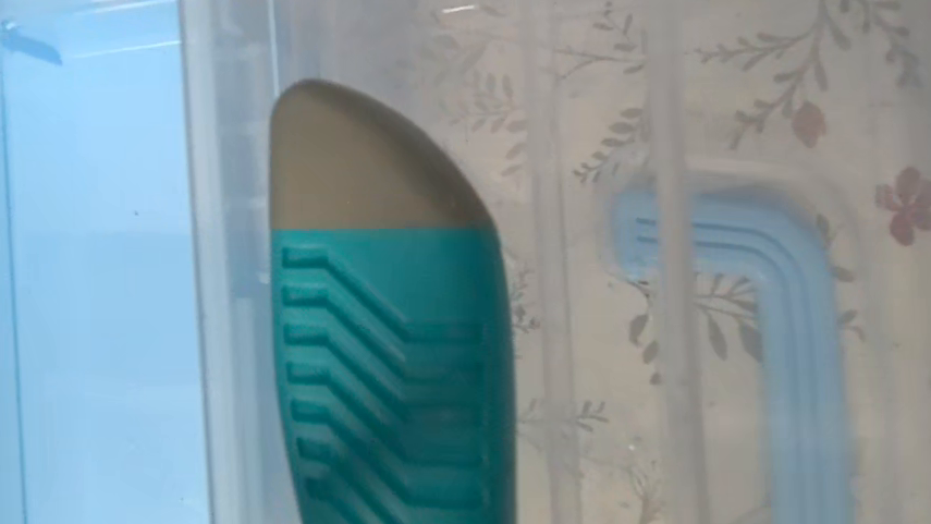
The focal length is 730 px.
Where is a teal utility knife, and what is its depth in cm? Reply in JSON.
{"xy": [392, 320], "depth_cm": 9.7}
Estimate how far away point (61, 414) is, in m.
0.253
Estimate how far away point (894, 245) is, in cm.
19.0
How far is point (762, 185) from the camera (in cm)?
19.8
